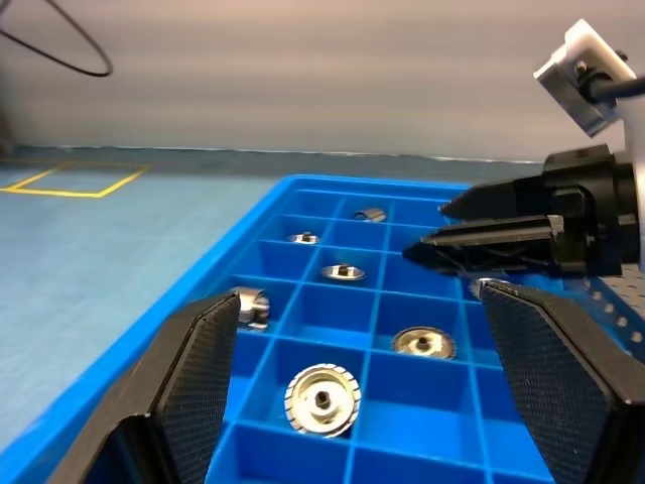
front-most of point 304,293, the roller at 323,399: The roller at 323,399.
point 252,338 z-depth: 21.7 cm.
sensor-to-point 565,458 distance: 7.0 cm.
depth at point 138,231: 44.4 cm.
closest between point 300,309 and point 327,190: Point 300,309.
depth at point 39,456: 13.4 cm.
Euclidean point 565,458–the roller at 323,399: 13.7 cm.
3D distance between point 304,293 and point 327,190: 15.7 cm.
